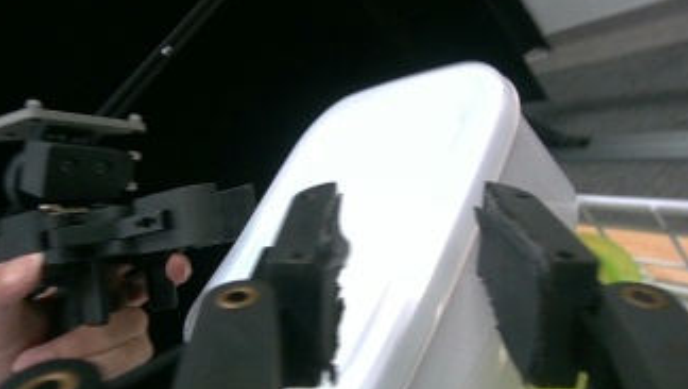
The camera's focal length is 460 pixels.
### How far is the surface at (510, 220) from me, looking through this camera?
0.09 m.

### camera-to-surface at (274, 20) minus camera-to-surface at (49, 79)?
The surface at (274, 20) is 0.22 m farther back.

### I want to know how far the surface at (538, 26) is from the camera.
1.81 m from the camera.

### In terms of depth, which comes first from the camera: the surface at (572, 375) or the surface at (597, 77)?
The surface at (572, 375) is closer.

### Estimate depth: the surface at (625, 13).
1.60 m, roughly.

### Could you work out the distance between the surface at (274, 20) and the surface at (625, 13)?
They're about 1.27 m apart.

### Say how far the surface at (538, 26) is from the surface at (572, 375).
It comes to 2.02 m.

